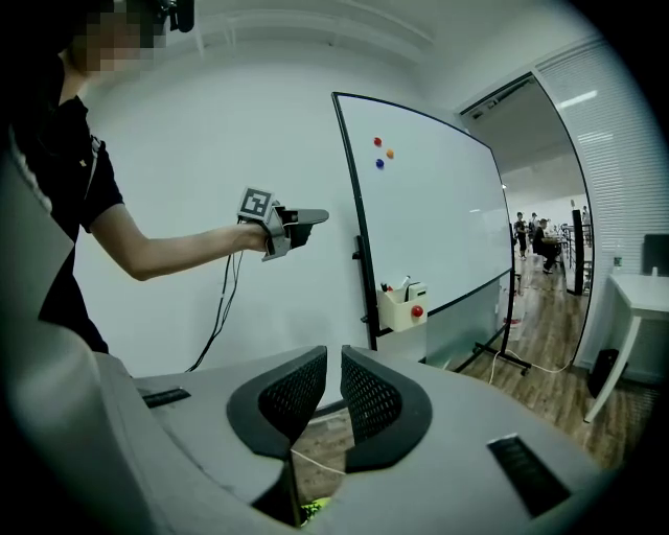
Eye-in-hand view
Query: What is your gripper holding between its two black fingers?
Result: Nothing
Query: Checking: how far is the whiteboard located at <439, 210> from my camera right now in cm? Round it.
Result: 51 centimeters
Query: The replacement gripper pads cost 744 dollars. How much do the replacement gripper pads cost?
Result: 744 dollars
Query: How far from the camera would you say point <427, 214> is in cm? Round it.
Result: 49 centimeters
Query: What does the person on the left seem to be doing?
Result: Holding out a hand-worn device
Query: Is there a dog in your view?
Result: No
